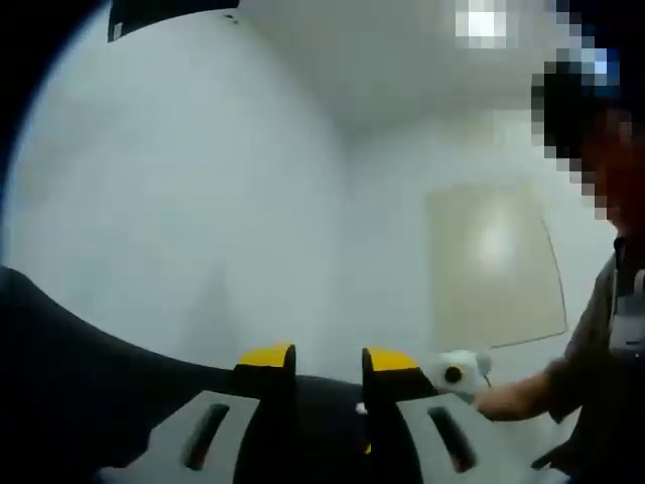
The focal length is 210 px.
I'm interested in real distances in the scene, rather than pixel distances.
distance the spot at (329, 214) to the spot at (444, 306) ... 77.8 cm.
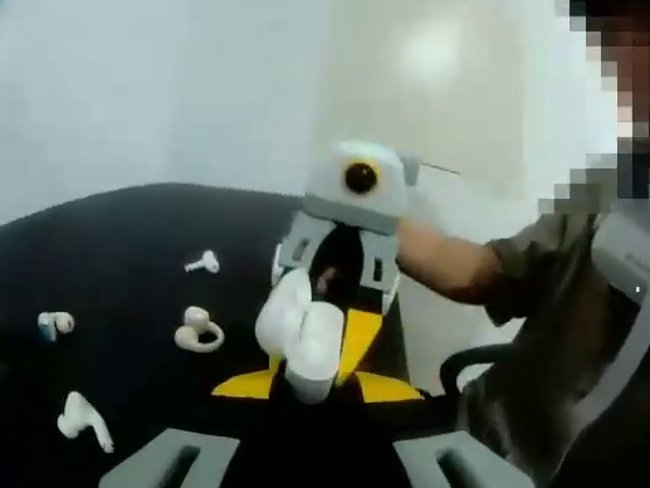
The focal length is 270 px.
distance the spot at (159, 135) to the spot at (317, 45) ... 59.1 cm.
